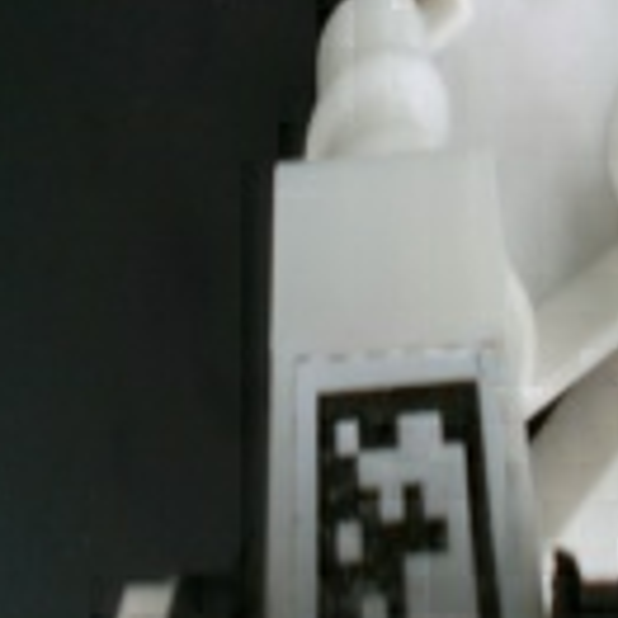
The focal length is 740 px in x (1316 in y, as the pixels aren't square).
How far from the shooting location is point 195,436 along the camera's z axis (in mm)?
238

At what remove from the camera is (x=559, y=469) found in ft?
0.76

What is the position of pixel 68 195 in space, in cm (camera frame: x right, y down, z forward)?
(-6.9, -1.9, 22.0)

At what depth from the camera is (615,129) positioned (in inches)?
8.63

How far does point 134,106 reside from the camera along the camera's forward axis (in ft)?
0.71

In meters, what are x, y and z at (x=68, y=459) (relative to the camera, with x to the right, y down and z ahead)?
(-0.073, 0.026, 0.237)

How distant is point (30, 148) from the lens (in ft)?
0.71

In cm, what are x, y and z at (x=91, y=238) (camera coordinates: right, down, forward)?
(-6.3, -1.2, 22.3)

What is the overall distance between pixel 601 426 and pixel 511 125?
59mm

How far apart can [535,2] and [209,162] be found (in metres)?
0.10

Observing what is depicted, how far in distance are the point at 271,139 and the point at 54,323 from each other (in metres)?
0.07

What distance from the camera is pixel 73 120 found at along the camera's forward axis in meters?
0.22

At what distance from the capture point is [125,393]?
0.23 meters

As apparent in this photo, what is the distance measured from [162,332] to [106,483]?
0.110 feet

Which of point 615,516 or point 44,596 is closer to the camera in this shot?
point 615,516

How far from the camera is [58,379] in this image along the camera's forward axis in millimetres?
231

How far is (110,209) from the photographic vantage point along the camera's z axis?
221 millimetres

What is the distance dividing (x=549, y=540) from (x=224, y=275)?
107 millimetres

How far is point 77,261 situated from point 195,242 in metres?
0.03

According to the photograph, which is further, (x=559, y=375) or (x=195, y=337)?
(x=195, y=337)
